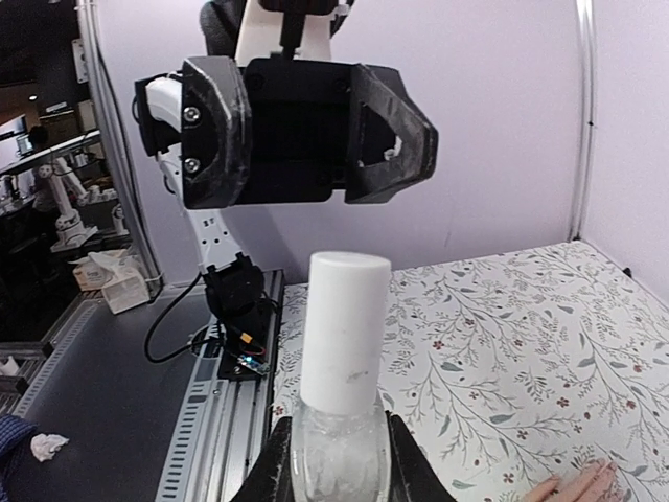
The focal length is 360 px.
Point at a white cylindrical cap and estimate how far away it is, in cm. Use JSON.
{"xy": [349, 282], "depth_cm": 6.3}
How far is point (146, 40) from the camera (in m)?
0.533
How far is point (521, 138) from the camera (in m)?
0.673
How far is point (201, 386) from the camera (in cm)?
48.5
